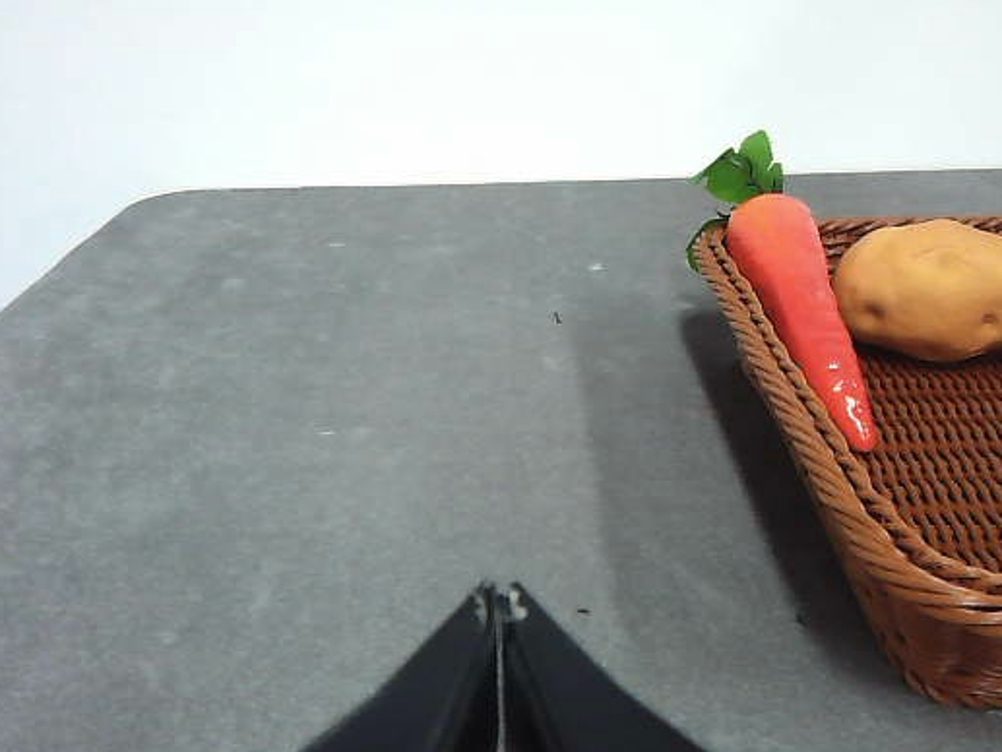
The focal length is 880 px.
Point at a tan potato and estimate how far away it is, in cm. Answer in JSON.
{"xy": [942, 289], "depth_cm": 39.9}
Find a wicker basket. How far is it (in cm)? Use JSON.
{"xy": [964, 526], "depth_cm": 32.0}
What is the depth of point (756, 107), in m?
0.74
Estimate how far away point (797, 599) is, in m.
0.30
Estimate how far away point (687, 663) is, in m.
0.28
